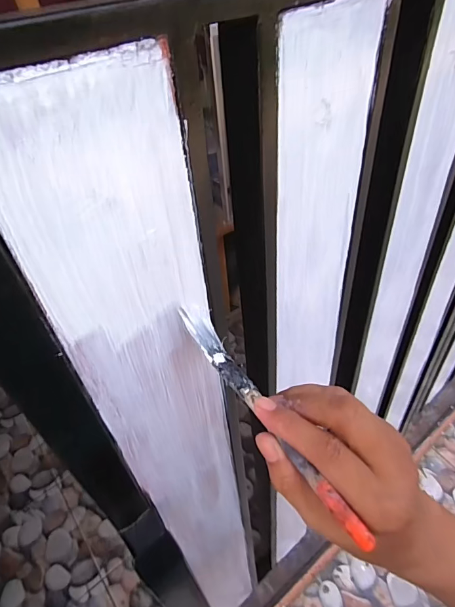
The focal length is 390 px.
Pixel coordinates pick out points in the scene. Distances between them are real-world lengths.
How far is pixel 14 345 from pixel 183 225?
109 mm

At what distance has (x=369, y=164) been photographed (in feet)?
1.065

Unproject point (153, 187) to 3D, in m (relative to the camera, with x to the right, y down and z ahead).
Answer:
(-0.038, -0.060, 0.202)

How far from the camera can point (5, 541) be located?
1388 millimetres

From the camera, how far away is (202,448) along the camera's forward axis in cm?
37.3

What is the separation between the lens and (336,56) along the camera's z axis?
0.798 ft

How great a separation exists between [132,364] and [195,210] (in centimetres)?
10.7

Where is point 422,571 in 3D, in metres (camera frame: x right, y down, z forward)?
(0.128, 0.177, 0.259)

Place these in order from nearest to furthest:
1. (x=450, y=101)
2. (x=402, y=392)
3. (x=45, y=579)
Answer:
(x=450, y=101) < (x=402, y=392) < (x=45, y=579)

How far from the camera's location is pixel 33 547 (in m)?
1.338

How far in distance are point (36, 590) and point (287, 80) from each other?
1.616m

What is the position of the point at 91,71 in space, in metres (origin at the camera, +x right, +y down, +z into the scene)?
(-0.054, -0.093, 0.158)

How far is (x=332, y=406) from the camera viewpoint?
222mm

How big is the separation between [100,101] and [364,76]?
193mm

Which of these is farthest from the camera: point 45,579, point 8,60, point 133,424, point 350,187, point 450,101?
point 45,579

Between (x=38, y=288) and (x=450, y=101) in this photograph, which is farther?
(x=450, y=101)

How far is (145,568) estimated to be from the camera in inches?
11.53

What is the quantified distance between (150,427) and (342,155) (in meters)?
0.254

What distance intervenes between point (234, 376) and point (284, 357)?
0.159 m

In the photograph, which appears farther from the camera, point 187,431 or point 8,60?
point 187,431

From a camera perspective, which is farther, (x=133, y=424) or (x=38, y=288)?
(x=133, y=424)

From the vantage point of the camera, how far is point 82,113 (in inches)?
6.41

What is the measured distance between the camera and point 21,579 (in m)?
1.290
